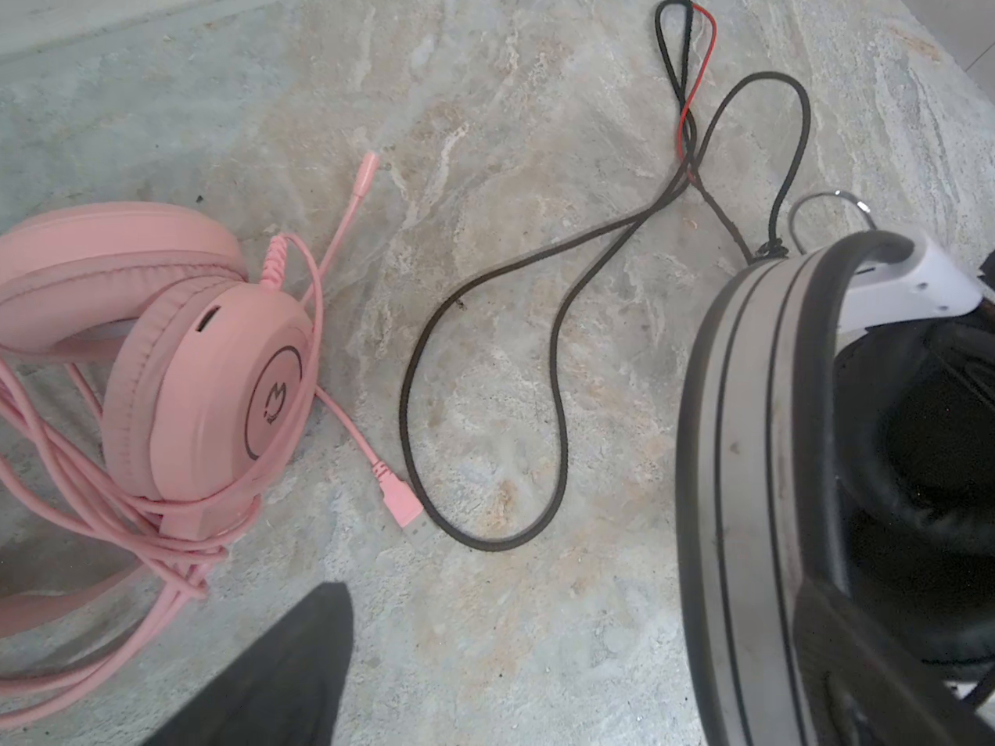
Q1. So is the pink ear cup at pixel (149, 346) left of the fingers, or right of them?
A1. Left

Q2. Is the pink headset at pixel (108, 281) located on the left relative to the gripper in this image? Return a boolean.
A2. True

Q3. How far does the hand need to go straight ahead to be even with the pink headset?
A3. 14.4 cm

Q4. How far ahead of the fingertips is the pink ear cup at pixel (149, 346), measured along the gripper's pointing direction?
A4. 12.0 cm

